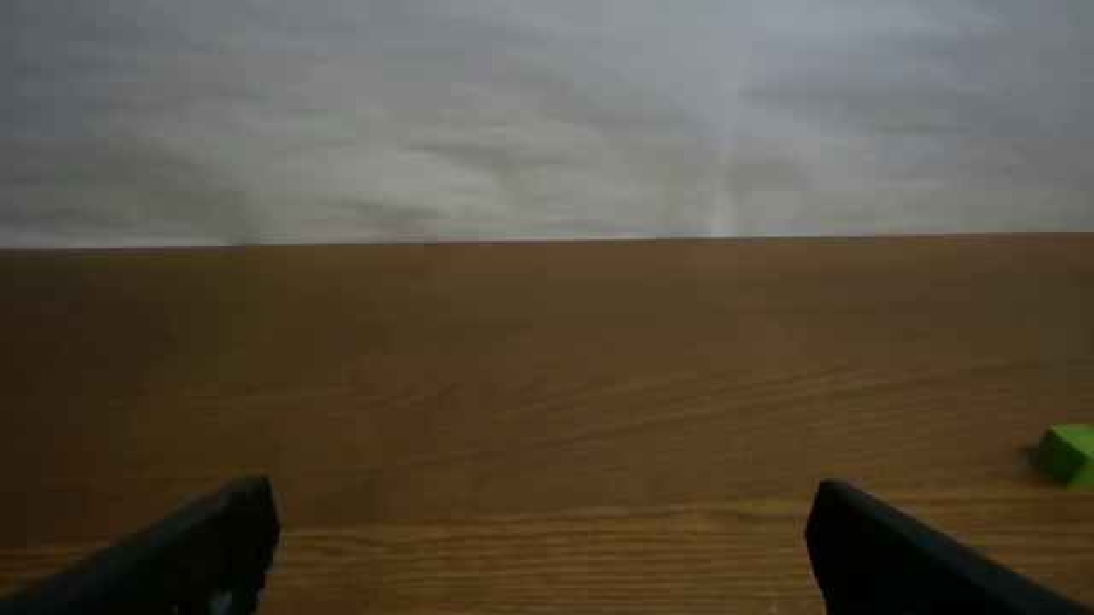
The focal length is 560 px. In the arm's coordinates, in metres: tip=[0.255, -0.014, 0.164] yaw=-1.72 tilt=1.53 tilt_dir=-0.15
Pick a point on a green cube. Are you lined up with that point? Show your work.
Green cube: pixel (1065, 451)
Where the gripper would land if lowered straight down: below the picture
Error right in the picture ≈ 0.310 m
Error up in the picture ≈ 0.200 m
Picture right, in the arm's axes = (cos(yaw), sin(yaw)) = (cos(-1.72), sin(-1.72)) = (-0.149, -0.989)
Picture up, in the arm's axes = (-sin(yaw), cos(yaw)) = (0.989, -0.149)
Move = error right * picture right + error up * picture up = 0.310 * (-0.149, -0.989) + 0.200 * (0.989, -0.149) = (0.152, -0.336) m
New position = tip + move = (0.255, -0.014) + (0.152, -0.336) = (0.407, -0.350) m
Distance to move = sqrt(0.152^2 + (-0.336)^2) = 0.369 m
Lined up (within 0.02 m)? 0.369 >= 0.02, so no
